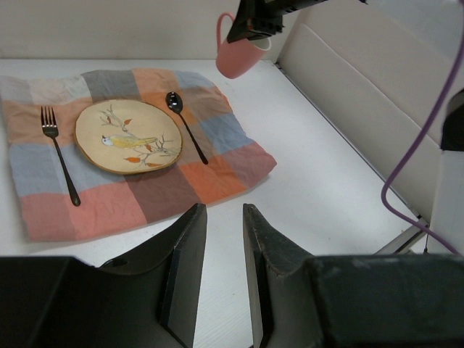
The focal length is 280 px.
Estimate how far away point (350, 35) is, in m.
0.824
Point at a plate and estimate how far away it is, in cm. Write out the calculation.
Location: (126, 137)
Opposite edges: (75, 136), (181, 136)
Apparent span = 181 - 75 = 106 px
True span ≈ 19.4 cm
Depth = focal length · true span / apparent span = 280 · 19.4 / 106 = 51.2 cm
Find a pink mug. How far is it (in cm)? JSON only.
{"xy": [237, 56], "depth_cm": 55.2}
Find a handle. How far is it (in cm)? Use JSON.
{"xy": [73, 193], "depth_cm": 44.2}
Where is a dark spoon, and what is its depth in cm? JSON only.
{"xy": [172, 98], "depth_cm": 65.0}
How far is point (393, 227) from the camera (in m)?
0.678
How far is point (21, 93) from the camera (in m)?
0.503
